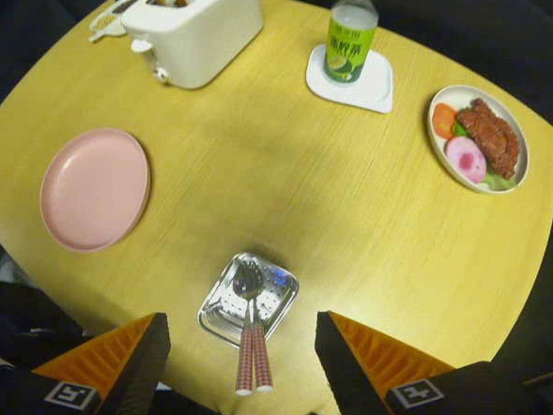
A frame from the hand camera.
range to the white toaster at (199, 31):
33.4 cm
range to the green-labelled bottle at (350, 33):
30.8 cm
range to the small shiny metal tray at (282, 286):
35.8 cm
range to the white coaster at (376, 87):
42.6 cm
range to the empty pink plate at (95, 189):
40.6 cm
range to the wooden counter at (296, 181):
40.4 cm
